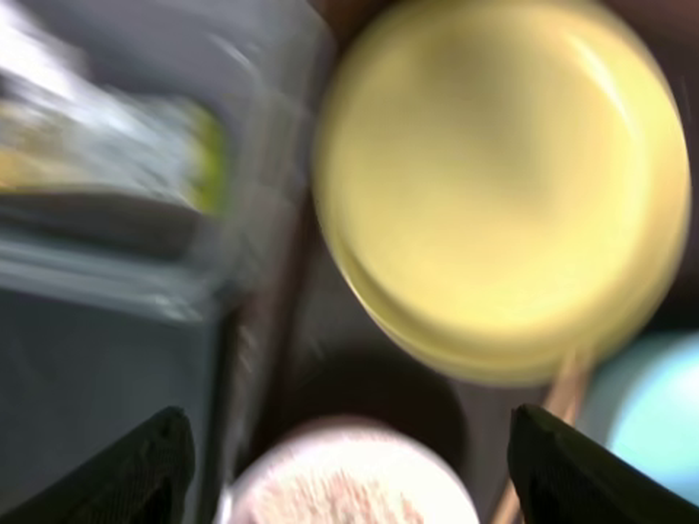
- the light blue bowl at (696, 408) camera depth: 25.7 cm
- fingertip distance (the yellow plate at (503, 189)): 18.4 cm
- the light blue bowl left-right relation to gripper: Right
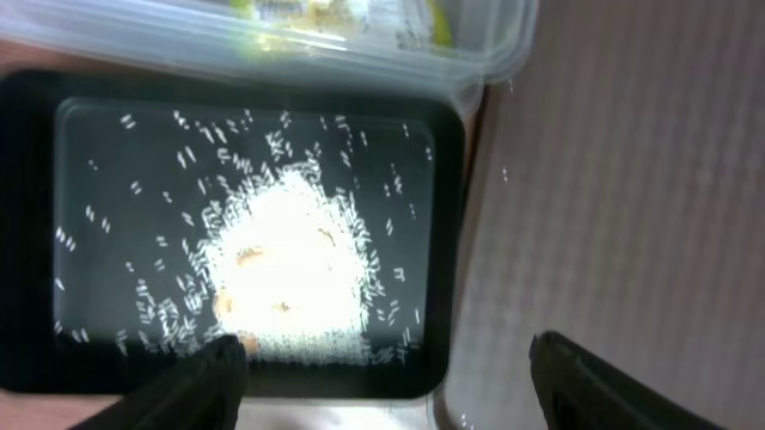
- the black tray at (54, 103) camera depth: 24.2 cm
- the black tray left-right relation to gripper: Left
